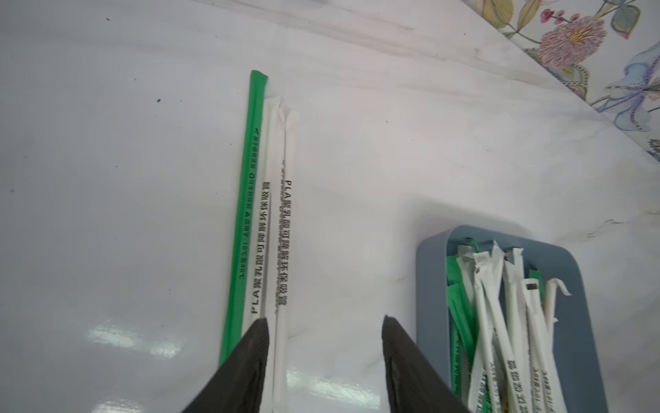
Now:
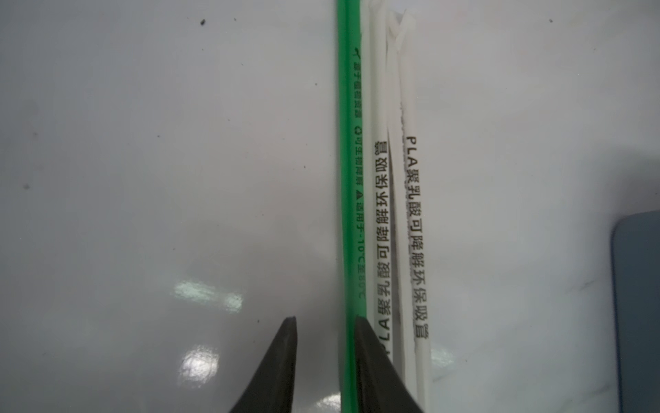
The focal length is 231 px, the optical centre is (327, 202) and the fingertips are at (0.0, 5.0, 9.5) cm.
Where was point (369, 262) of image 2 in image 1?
[250, 254]
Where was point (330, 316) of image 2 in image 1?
[219, 288]
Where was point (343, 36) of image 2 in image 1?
[249, 119]
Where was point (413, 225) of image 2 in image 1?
[283, 234]
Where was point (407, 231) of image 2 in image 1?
[278, 236]
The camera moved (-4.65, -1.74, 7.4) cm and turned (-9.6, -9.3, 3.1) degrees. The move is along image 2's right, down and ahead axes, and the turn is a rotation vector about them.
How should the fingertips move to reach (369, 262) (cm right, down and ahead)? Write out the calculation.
Match in image 1: (250, 254)
Lens distortion: small
With the camera's turn undone = (250, 254) rotated by (9.6, 9.3, -3.1) degrees = (293, 216)
Parallax in x = 293 - 369 = -76 px
Pixels from centre = 293 - 327 = -34 px
Depth = (focal length * move right - pixels from centre * move ahead) / parallax = (231 * (-4.65) - (-34) * 7.4) / (-76) = (-1074.15 - (-251.6)) / (-76) = -822.55 / (-76) = 10.8 cm
Right of the camera: about 2.0 cm
Down from the camera: about 2.6 cm
Offset = (right, down, depth) - fingertips = (2.0, 2.6, 10.8) - (0.0, 5.0, 9.5) = (2.0, -2.4, 1.3) cm
Between the fingers? no
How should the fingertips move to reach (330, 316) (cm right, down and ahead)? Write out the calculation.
Match in image 1: (219, 288)
Lens distortion: small
With the camera's turn undone = (219, 288) rotated by (9.6, 9.3, -3.1) degrees = (269, 247)
Parallax in y = 247 - 316 = -69 px
Pixels from centre = 247 - 202 = 45 px
Depth = (focal length * move down - pixels from centre * move ahead) / parallax = (231 * (-1.74) - 45 * 7.4) / (-69) = (-401.94 - 333) / (-69) = -734.94 / (-69) = 10.7 cm
Right of the camera: about 0.1 cm
Down from the camera: about 4.9 cm
Offset = (right, down, depth) - fingertips = (0.1, 4.9, 10.7) - (0.0, 5.0, 9.5) = (0.1, -0.1, 1.2) cm
Between the fingers? maybe
